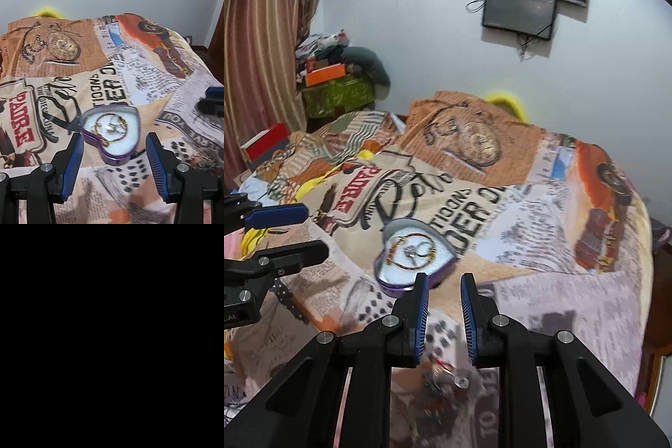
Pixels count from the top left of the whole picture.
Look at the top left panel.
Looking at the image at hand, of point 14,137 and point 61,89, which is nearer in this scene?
point 14,137

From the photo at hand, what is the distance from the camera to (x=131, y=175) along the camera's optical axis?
0.231 m

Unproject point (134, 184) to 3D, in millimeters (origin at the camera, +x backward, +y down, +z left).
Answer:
(-216, 106, -32)

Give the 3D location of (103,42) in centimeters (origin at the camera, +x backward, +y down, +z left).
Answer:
(-63.8, -29.5, 3.8)

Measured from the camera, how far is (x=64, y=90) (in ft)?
1.142

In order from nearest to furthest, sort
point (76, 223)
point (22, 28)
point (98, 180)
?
point (76, 223), point (98, 180), point (22, 28)

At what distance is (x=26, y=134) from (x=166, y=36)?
26.58 inches

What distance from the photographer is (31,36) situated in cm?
45.3

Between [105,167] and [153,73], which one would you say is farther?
[153,73]

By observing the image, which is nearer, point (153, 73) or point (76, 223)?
point (76, 223)

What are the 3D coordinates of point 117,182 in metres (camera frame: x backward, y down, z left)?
(-0.223, 0.105, -0.007)

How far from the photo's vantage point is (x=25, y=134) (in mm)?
240

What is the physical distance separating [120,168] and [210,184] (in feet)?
0.609

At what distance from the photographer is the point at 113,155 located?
0.742 feet

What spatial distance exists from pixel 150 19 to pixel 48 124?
1.596 metres

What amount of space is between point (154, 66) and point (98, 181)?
355 mm

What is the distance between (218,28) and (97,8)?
5.301 feet

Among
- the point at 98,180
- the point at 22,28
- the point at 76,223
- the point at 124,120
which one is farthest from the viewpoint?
the point at 22,28

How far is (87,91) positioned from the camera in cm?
33.4

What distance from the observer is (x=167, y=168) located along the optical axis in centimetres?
8.2

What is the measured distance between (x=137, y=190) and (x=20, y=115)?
0.755ft

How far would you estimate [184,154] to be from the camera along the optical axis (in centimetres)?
22.5

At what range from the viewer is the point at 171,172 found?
0.257 feet
